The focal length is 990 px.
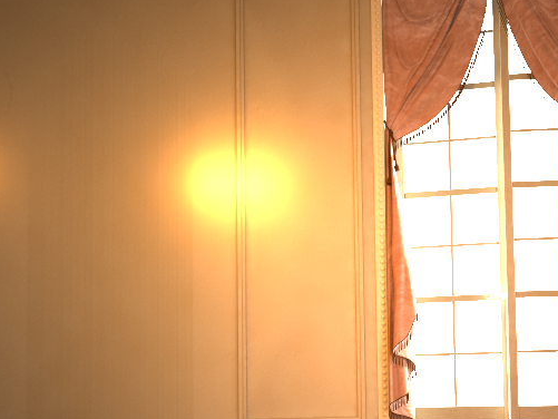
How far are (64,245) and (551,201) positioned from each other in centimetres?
265

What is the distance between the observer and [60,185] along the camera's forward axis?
5.51m

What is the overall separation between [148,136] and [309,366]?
1.54 metres

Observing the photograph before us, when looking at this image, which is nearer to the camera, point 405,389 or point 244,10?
point 405,389

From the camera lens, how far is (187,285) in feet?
18.2

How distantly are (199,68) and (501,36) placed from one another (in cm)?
172

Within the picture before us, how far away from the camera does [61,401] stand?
5.31m

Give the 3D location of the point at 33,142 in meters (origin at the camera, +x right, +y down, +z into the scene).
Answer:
(-1.26, -0.34, 5.50)

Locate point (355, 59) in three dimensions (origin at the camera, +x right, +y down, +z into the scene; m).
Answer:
(0.44, -0.85, 5.74)

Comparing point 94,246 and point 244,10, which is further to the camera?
point 244,10

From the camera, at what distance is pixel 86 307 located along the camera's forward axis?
5.44m

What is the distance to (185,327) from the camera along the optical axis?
552 cm

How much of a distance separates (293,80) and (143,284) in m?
1.43

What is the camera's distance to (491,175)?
5.65m

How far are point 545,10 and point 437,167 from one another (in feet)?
3.52

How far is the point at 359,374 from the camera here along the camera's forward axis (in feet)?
17.9

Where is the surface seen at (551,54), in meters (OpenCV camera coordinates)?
(1.50, -0.87, 5.40)

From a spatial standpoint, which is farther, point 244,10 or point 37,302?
point 244,10

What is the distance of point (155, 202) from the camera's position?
561 centimetres

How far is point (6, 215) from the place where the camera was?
5.38 meters

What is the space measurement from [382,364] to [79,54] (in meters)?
2.35
